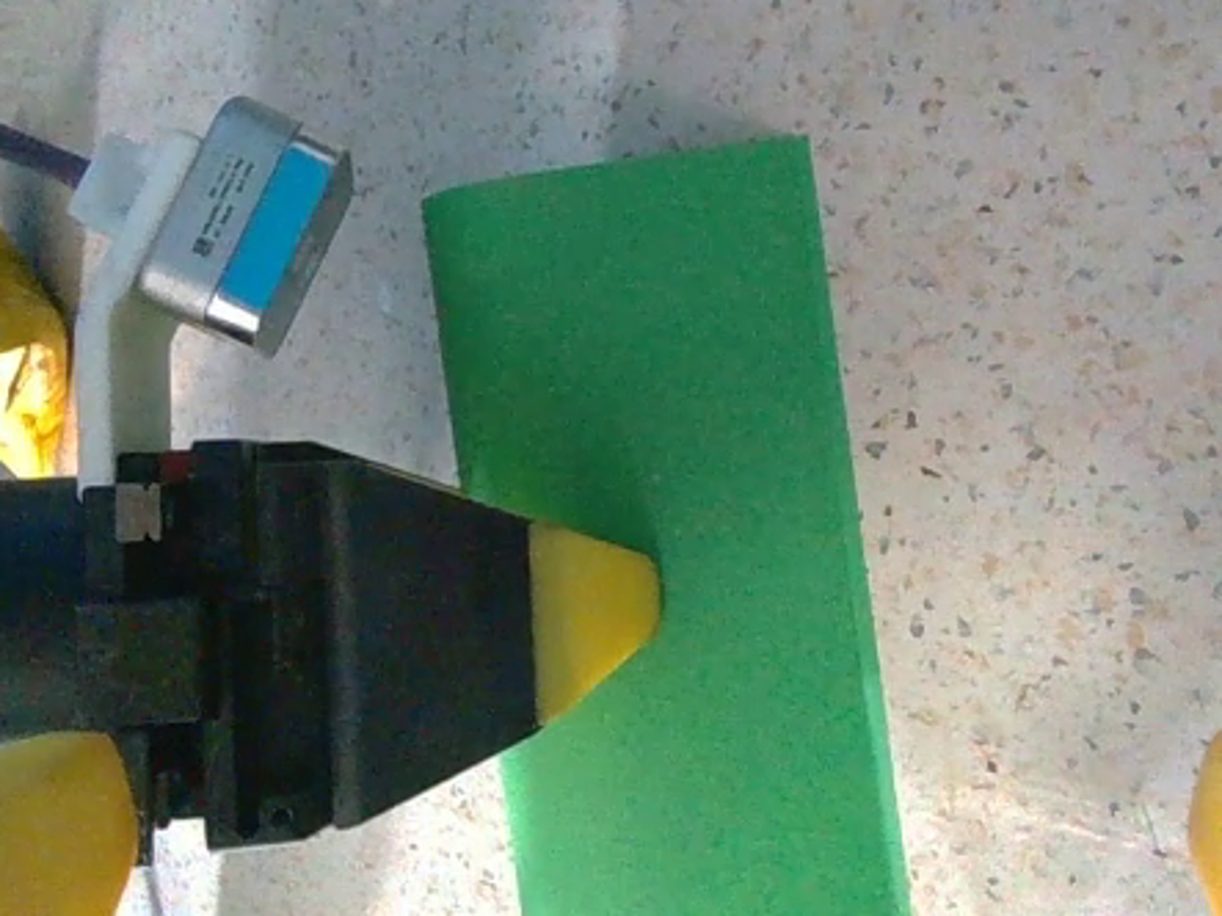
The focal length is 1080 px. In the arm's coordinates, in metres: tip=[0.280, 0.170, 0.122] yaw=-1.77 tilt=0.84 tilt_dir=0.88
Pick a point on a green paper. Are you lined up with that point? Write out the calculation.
Green paper: pixel (633, 307)
Spot straight below the gripper: (1148, 547)
Error right in the picture ≈ -0.090 m
Error up in the picture ≈ 0.039 m
Picture right, in the arm's axes = (cos(yaw), sin(yaw)) = (cos(-1.77), sin(-1.77)) = (-0.198, -0.980)
Picture up, in the arm's axes = (-sin(yaw), cos(yaw)) = (0.980, -0.198)
Move = error right × picture right + error up × picture up = -0.090 × (-0.198, -0.980) + 0.039 × (0.980, -0.198) = (0.056, 0.080) m
Target = tip + move = (0.280, 0.170) + (0.056, 0.080) = (0.336, 0.250) m
Distance to move = √(0.056² + 0.080²) = 0.098 m
Lined up (within 0.02 m)? 0.098 ≥ 0.02, so no
